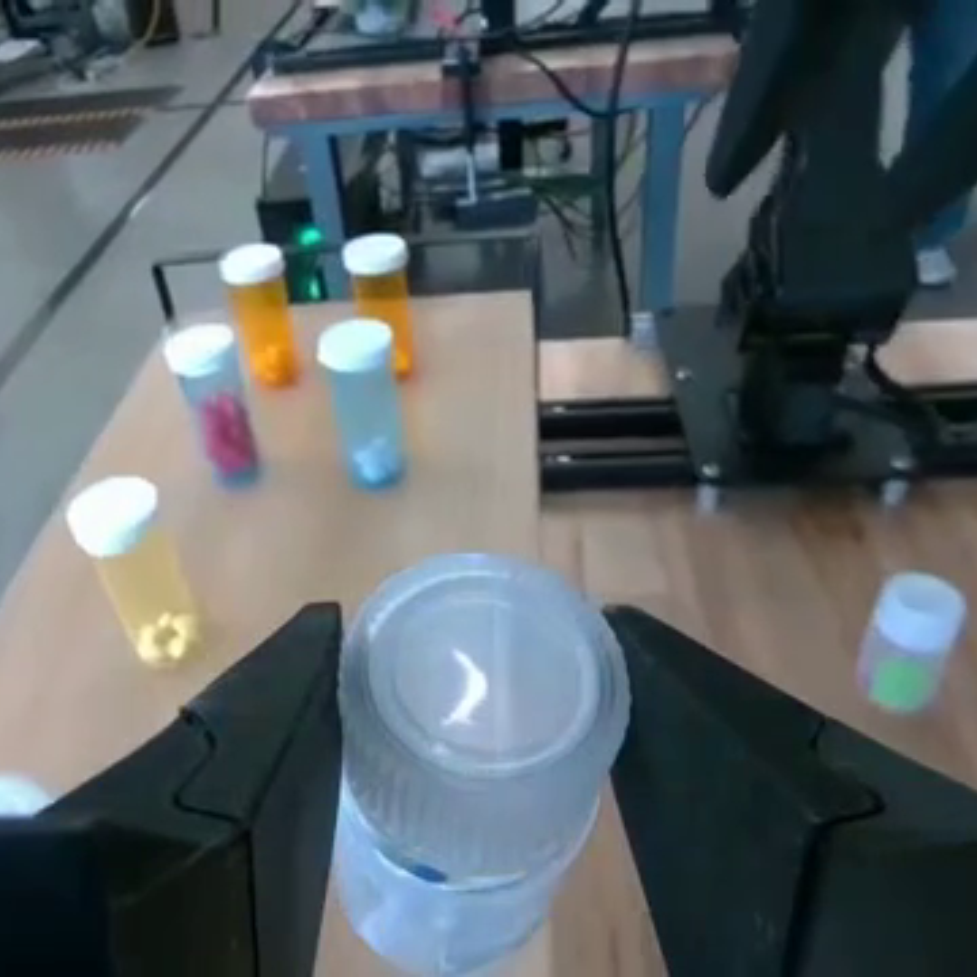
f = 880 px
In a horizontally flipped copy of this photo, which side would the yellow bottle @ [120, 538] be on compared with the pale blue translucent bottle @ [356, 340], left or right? right
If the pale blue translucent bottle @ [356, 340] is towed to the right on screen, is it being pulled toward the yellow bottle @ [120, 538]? no
